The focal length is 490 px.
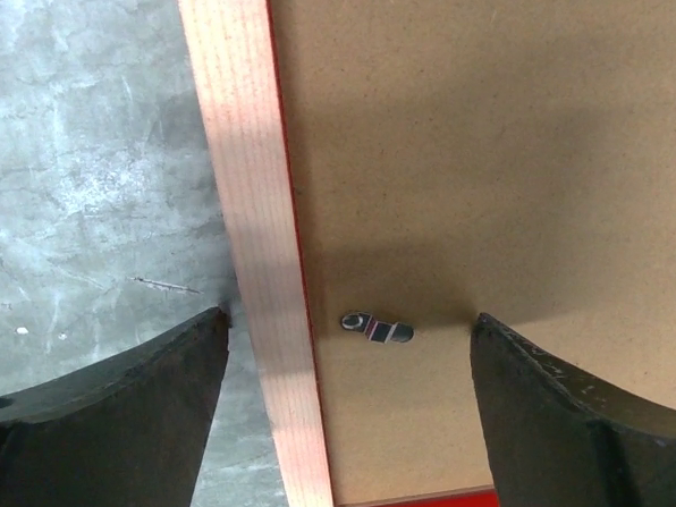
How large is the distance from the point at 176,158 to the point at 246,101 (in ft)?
0.09

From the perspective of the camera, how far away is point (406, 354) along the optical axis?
0.17 metres

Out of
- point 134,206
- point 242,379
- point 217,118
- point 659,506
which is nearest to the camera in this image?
point 659,506

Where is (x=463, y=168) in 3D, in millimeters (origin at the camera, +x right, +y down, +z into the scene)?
(34, -23, 131)

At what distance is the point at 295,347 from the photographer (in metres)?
0.15

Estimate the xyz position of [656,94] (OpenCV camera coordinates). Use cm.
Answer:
(8.4, -4.2, 12.3)

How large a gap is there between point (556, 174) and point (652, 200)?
0.111ft

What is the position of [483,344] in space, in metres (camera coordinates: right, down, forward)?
(0.039, 0.024, 0.129)

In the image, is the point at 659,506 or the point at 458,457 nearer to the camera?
the point at 659,506

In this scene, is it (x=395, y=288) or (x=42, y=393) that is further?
(x=395, y=288)

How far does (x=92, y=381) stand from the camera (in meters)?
0.09

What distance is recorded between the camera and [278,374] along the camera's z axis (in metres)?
0.15

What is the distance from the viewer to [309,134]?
124 mm

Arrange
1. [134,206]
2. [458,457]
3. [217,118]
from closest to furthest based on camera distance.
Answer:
[217,118], [134,206], [458,457]

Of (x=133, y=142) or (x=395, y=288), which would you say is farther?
(x=395, y=288)

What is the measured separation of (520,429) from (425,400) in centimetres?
8.2

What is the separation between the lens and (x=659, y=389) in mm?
179

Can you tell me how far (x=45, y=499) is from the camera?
0.221 feet

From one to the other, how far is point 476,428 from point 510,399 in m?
0.09

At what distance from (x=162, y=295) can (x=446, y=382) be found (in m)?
0.10

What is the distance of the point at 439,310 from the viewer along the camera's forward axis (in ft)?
0.51

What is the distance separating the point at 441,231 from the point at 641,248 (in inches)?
2.63

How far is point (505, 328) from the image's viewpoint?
12.3 cm
